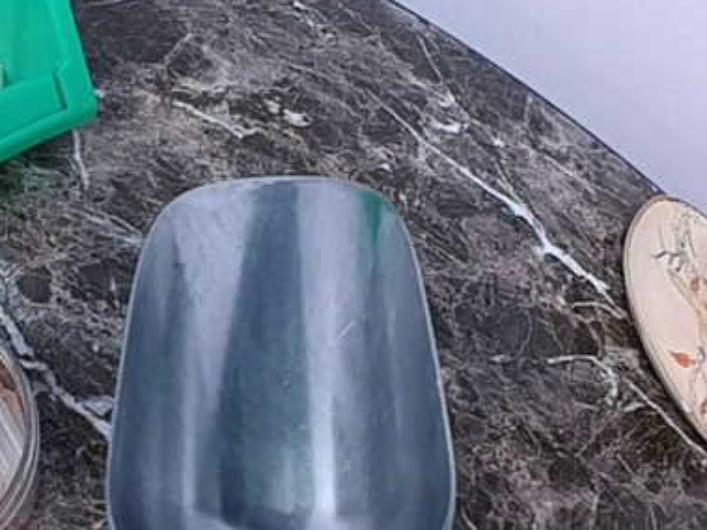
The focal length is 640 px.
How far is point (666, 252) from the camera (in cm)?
39.5
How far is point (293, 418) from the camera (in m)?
0.112
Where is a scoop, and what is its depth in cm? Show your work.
Pixel: (280, 454)
Edges: (109, 488), (452, 488)
Apparent span = 452 − 109 = 343 px
Physical span ≈ 5.4 cm
Distance = focal length × physical span ÷ apparent span = 640 × 5.4 ÷ 343 = 10.1 cm
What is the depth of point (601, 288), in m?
0.369
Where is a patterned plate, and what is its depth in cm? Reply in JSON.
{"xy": [683, 260], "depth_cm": 40.1}
